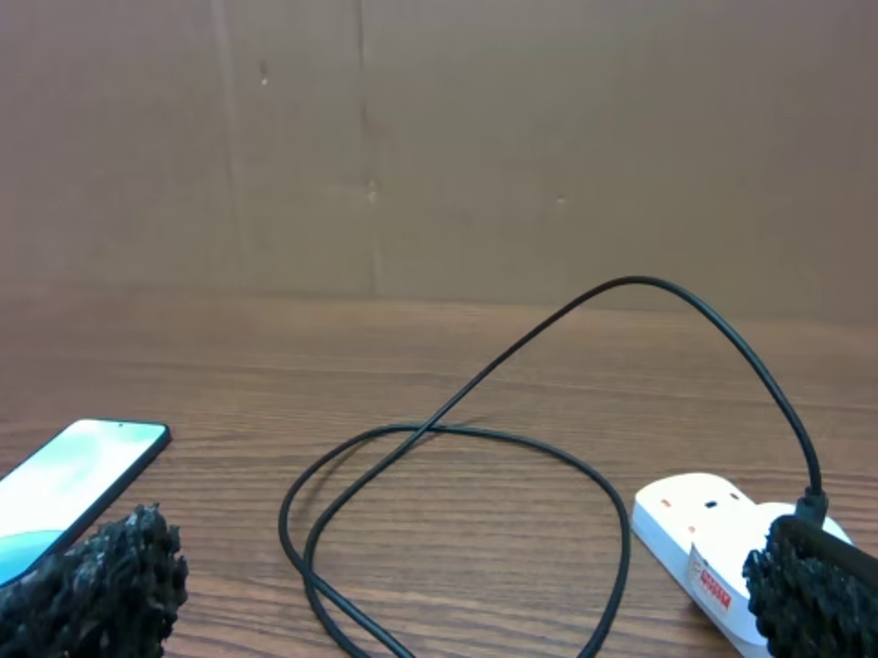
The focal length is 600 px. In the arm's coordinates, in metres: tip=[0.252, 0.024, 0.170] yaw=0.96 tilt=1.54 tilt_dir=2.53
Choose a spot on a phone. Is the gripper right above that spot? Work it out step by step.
Phone: at (41, 505)
Spot straight below the gripper: below the image
Error right in the image ≈ -0.257 m
Error up in the image ≈ 0.191 m
Image right, in the arm's axes = (cos(yaw), sin(yaw)) = (cos(0.96), sin(0.96)) = (0.574, 0.819)
Image up, in the arm's axes = (-sin(yaw), cos(yaw)) = (-0.819, 0.574)
Move = error right × image right + error up × image up = -0.257 × (0.574, 0.819) + 0.191 × (-0.819, 0.574) = (-0.304, -0.101) m
Goal = tip + move = (0.252, 0.024) + (-0.304, -0.101) = (-0.052, -0.077) m
Distance to move = √((-0.304)² + (-0.101)²) = 0.320 m
Lined up (within 0.02 m)? 0.320 ≥ 0.02, so no
